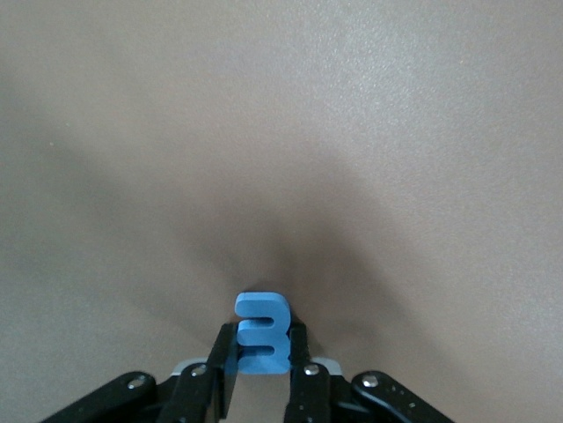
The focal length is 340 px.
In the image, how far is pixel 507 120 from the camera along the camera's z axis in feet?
0.43

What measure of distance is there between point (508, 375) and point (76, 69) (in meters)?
0.23

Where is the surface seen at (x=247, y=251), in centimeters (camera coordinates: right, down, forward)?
(-1.6, 1.6, 14.8)

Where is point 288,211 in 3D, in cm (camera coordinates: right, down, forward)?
(0.2, -0.1, 14.3)

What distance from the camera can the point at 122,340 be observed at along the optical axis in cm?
16.1

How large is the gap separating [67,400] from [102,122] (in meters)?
0.14

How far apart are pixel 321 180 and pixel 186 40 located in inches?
3.00

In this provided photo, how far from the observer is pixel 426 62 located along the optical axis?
128mm

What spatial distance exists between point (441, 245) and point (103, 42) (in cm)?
16.0

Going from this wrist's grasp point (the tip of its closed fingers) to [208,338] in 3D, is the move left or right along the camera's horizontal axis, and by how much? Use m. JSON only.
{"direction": "left", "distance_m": 0.025}

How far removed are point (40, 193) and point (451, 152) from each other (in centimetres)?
17.5

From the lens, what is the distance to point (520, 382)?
0.497ft

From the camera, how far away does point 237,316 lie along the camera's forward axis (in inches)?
6.08

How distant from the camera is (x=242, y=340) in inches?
5.91

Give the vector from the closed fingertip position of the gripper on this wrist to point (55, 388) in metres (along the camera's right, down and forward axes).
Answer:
(-0.104, 0.024, 0.005)

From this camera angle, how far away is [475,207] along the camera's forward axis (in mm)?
137

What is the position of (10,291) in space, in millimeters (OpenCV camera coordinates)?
(-130, 36, 160)

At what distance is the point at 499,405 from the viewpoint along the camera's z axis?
0.15 m

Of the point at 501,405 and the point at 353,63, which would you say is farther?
the point at 501,405

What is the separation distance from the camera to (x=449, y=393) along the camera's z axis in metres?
0.15

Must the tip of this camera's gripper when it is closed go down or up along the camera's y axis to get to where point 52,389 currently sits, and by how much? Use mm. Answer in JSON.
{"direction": "down", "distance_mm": 25}

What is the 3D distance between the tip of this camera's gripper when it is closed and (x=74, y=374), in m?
0.10

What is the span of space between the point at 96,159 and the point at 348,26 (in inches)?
4.55

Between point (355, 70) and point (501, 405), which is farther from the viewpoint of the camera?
point (501, 405)
